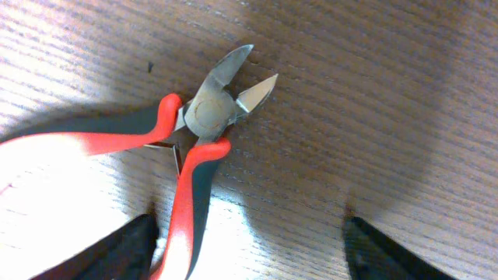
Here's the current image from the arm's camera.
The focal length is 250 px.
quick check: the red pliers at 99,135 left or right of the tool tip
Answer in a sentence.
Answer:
In the photo, the red pliers at 99,135 is found to the left of the gripper.
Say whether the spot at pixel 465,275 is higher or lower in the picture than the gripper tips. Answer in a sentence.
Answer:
The spot at pixel 465,275 is lower in the picture.
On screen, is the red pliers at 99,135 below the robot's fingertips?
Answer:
No.
